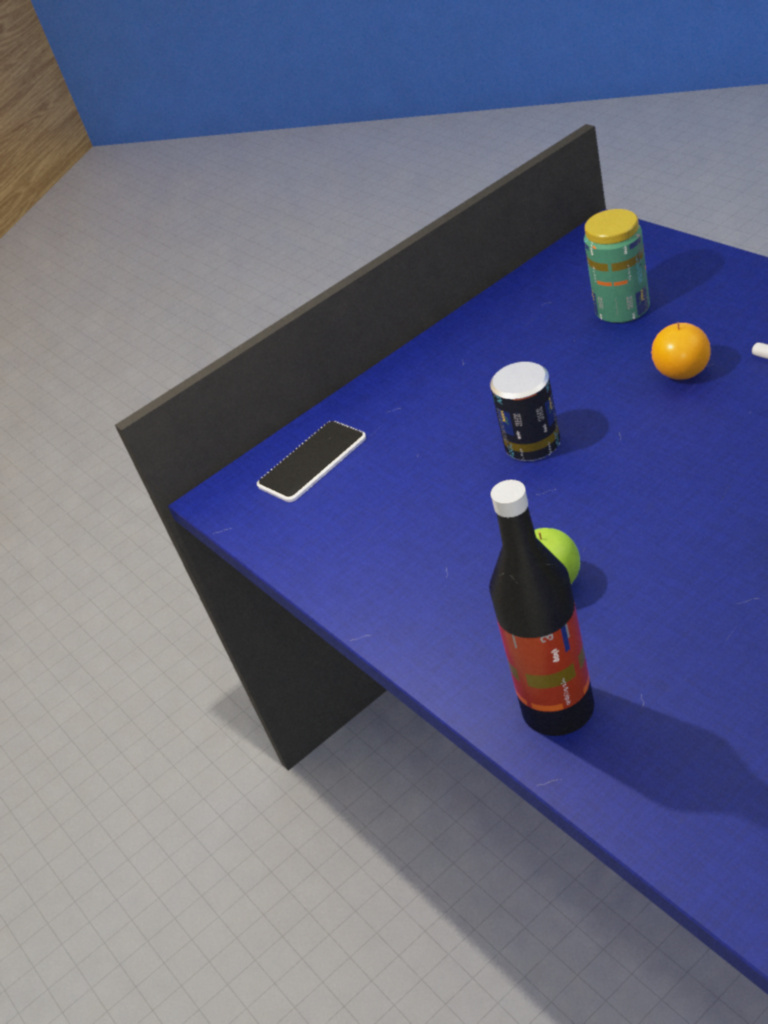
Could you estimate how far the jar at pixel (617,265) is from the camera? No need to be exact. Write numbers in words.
Five feet.
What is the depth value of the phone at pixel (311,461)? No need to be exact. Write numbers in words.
Five feet.
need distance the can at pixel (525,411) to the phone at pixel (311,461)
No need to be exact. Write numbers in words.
One foot.
